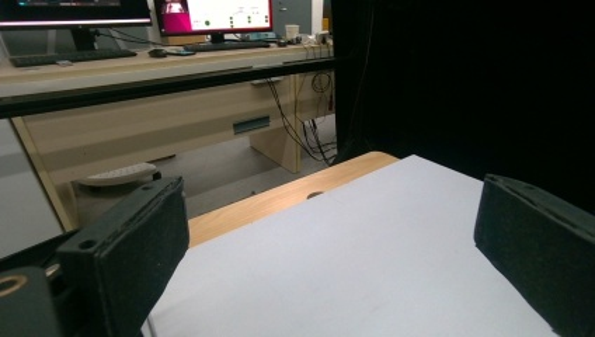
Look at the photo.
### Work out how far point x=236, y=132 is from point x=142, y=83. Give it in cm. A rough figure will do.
64 cm.

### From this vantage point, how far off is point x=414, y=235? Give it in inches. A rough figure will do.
17 in.

